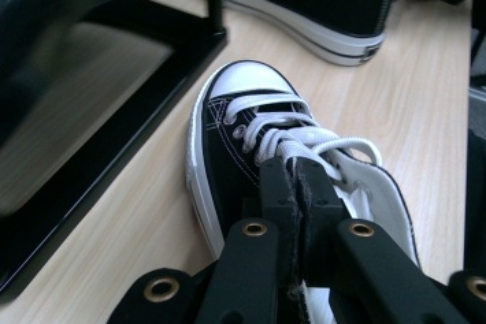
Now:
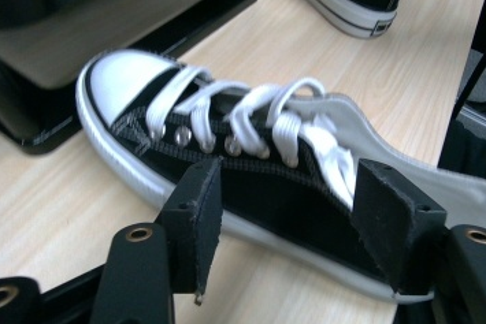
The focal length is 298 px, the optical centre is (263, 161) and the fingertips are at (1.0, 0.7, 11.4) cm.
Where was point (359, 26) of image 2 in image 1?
[347, 55]
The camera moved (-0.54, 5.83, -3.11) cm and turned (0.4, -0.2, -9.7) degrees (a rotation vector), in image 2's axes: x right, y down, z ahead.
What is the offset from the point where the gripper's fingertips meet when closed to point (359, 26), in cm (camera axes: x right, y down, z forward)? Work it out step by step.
Same point in image 1: (347, 55)
Lens distortion: small
Corrected for the turn = (347, 55) rotated by (-0.4, 0.2, 9.7) degrees = (364, 73)
Disparity in y = 73 − 26 = 47 px
Pixels from centre = 73 − 161 = -88 px
Depth = (focal length × move down − pixels from centre × move ahead) / disparity = (298 × 5.83 − (-88) × (-3.11)) / 47 = (1737.34 − 273.68) / 47 = 1463.66 / 47 = 31.1 cm
Right of the camera ≈ 10.1 cm
Down from the camera ≈ -14.2 cm
Offset = (right, down, depth) − fingertips = (10.1, -14.2, 31.1) − (1.0, 0.7, 11.4) = (9.1, -14.9, 19.7) cm
Would the fingertips close on that exact spot? no
